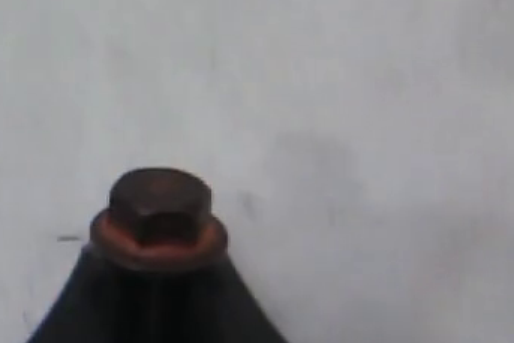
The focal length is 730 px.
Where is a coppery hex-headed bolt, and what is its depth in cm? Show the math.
Pixel: (158, 204)
Edges: (108, 206), (210, 206)
Size in pixels = 210 − 108 = 102 px
Physical size ≈ 1.4 cm
Depth = focal length × physical size ÷ size in pixels = 730 × 1.4 ÷ 102 = 10.0 cm
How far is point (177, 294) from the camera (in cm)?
10.1
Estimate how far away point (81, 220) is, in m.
0.14
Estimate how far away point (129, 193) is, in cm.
10.3
